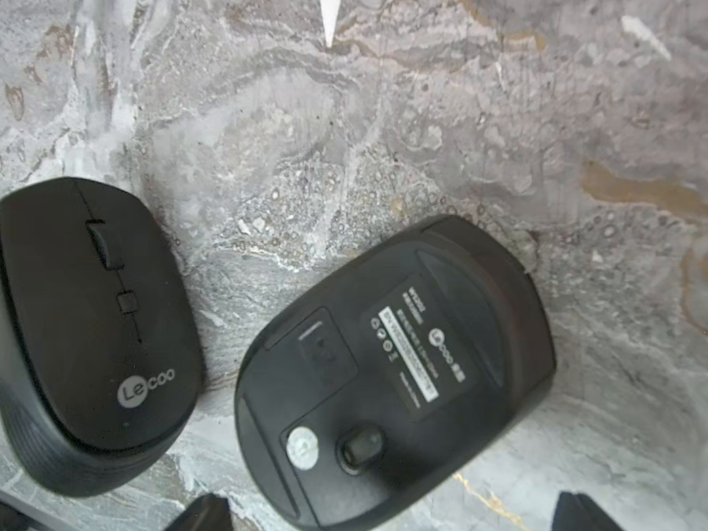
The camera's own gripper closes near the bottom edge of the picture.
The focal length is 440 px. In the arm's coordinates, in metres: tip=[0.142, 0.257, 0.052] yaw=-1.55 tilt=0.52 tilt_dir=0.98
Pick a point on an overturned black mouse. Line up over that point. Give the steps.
Overturned black mouse: pixel (395, 375)
Going straight down, the gripper lands at: (419, 485)
Gap right in the image ≈ -0.008 m
Gap up in the image ≈ 0.023 m
Image right, in the arm's axes = (cos(yaw), sin(yaw)) = (cos(-1.55), sin(-1.55)) = (0.021, -1.000)
Image up, in the arm's axes = (-sin(yaw), cos(yaw)) = (1.000, 0.021)
Move = gap right × image right + gap up × image up = -0.008 × (0.021, -1.000) + 0.023 × (1.000, 0.021) = (0.023, 0.008) m
Target = tip + move = (0.142, 0.257) + (0.023, 0.008) = (0.165, 0.265) m
Length of the move = √(0.023² + 0.008²) = 0.024 m
Lined up before moving (within 0.02 m)? 0.024 ≥ 0.02, so no
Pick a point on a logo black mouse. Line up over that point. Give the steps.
Logo black mouse: pixel (92, 336)
Going straight down, the gripper lands at: (419, 485)
Gap right in the image ≈ -0.104 m
Gap up in the image ≈ 0.022 m
Image right, in the arm's axes = (cos(yaw), sin(yaw)) = (cos(-1.55), sin(-1.55)) = (0.021, -1.000)
Image up, in the arm's axes = (-sin(yaw), cos(yaw)) = (1.000, 0.021)
Move = gap right × image right + gap up × image up = -0.104 × (0.021, -1.000) + 0.022 × (1.000, 0.021) = (0.020, 0.104) m
Target = tip + move = (0.142, 0.257) + (0.020, 0.104) = (0.162, 0.361) m
Length of the move = √(0.020² + 0.104²) = 0.106 m
Lined up before moving (within 0.02 m)? 0.106 ≥ 0.02, so no
